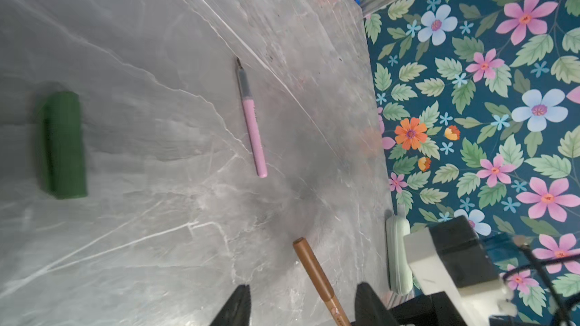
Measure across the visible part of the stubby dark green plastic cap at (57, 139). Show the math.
True span ~ 5.6 cm
Edge pixels: (53, 92), (63, 199)
Span in pixels = sqrt((63 - 53)**2 + (199 - 92)**2) = 107 px
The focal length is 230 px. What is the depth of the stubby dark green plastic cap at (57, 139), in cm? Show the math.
Depth = focal length * true span / span in pixels = 230 * 5.6 / 107 = 12.0 cm
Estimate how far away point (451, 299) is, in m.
0.147
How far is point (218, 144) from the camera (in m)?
0.218
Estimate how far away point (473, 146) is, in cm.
59.0
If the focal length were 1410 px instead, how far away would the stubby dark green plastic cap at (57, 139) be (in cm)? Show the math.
Depth = focal length * true span / span in pixels = 1410 * 5.6 / 107 = 73.8 cm
